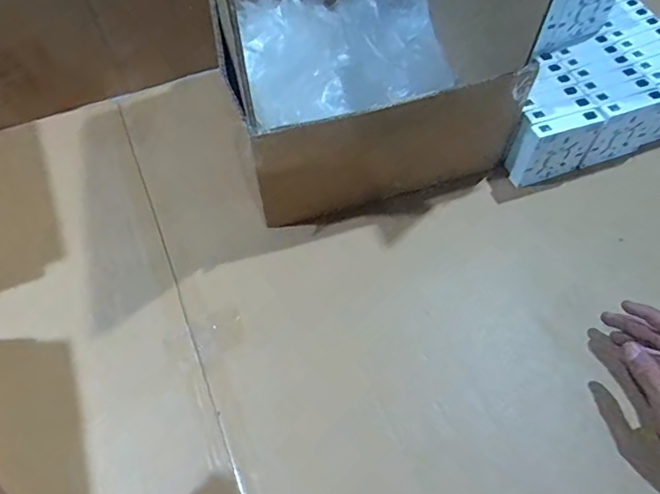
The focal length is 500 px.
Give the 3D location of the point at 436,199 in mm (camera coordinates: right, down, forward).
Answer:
(135, -59, 632)

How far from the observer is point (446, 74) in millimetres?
642

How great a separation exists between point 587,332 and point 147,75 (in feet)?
2.04

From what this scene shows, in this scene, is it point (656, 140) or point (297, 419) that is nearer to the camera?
point (297, 419)

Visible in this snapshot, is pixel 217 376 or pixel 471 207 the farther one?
pixel 471 207

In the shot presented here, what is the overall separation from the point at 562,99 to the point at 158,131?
510 millimetres

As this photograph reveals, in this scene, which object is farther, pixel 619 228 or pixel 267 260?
pixel 619 228

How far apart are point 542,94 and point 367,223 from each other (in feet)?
0.84

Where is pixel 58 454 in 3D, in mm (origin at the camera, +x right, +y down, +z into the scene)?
(-269, 206, 497)

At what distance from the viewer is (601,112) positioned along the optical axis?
58.6cm

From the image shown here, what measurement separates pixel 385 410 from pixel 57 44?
0.59m

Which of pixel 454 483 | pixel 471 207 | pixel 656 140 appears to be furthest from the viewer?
pixel 656 140

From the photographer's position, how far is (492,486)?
1.450 ft

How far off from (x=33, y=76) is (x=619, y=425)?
78.5 cm

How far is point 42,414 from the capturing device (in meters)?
0.50

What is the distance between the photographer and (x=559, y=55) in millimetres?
637

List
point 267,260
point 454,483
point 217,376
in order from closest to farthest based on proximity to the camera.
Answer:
point 454,483 → point 217,376 → point 267,260

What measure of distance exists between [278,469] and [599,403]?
31.3 centimetres

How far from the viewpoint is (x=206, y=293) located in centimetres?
54.2

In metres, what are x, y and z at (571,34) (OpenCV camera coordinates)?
(0.313, -0.276, 0.649)

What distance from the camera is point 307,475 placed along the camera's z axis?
45.4 cm

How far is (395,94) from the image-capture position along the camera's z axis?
0.61m

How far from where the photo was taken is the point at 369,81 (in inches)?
24.70
